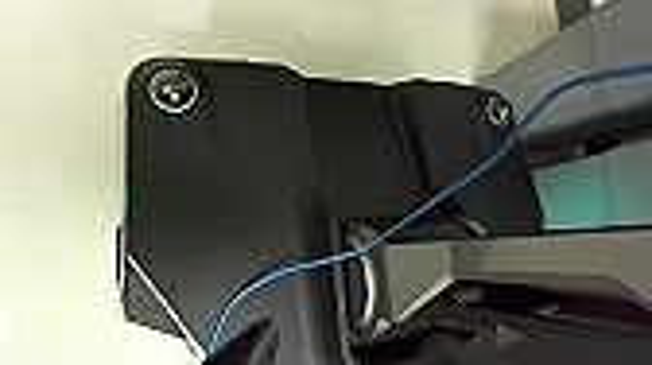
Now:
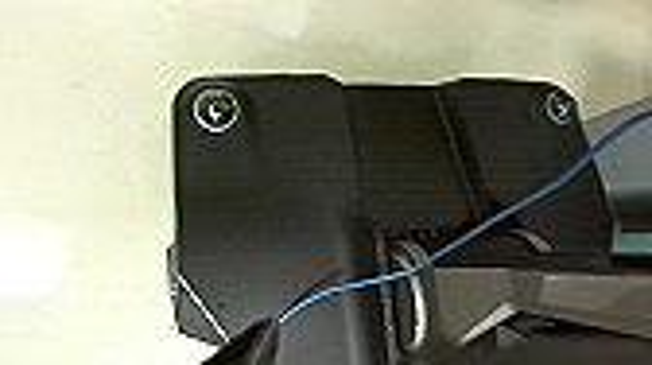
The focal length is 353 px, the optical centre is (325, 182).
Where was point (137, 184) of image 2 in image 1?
[82, 170]
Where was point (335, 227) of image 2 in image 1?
[291, 211]
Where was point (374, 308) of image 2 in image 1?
[327, 287]
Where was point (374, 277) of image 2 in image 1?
[327, 257]
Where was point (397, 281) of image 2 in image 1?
[350, 261]
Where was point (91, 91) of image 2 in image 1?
[33, 69]
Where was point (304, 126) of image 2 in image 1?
[263, 112]
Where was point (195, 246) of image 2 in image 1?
[147, 229]
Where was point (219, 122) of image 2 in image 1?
[176, 103]
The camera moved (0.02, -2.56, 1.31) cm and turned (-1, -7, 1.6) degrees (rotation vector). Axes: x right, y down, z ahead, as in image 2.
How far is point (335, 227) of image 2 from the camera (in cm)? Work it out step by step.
In image 1: (291, 211)
Lens distortion: small
Corrected for the turn = (291, 211) rotated by (1, 7, -1.6) degrees = (335, 205)
Disparity in y = 205 - 227 = -22 px
Pixels from centre = 205 - 182 = 23 px
Depth = (focal length * move down - pixels from centre * move ahead) / disparity = (353 * (-2.56) - 23 * 1.31) / (-22) = (-903.68 - 30.13) / (-22) = -933.81 / (-22) = 42.4 cm
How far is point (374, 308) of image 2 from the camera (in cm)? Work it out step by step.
In image 1: (327, 287)
Lens distortion: small
Corrected for the turn = (327, 287) rotated by (1, 7, -1.6) degrees = (373, 281)
Disparity in y = 281 - 308 = -27 px
Pixels from centre = 281 - 182 = 99 px
Depth = (focal length * move down - pixels from centre * move ahead) / disparity = (353 * (-2.56) - 99 * 1.31) / (-27) = (-903.68 - 129.69) / (-27) = -1033.37 / (-27) = 38.3 cm
